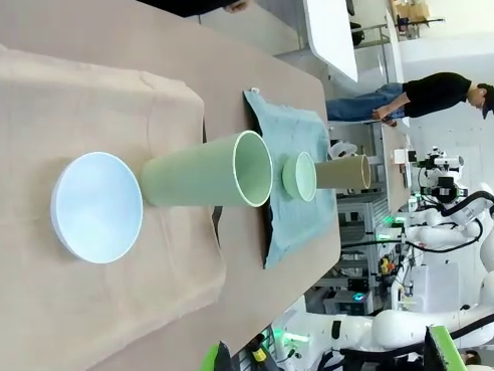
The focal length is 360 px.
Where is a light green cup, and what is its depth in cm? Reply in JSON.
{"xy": [226, 170], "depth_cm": 39.8}
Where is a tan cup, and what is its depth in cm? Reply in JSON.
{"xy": [349, 172], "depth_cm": 95.8}
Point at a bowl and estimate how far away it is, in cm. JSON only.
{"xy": [97, 200], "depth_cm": 36.9}
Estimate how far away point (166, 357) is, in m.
0.534
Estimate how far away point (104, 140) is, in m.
0.413
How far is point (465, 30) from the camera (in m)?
4.053
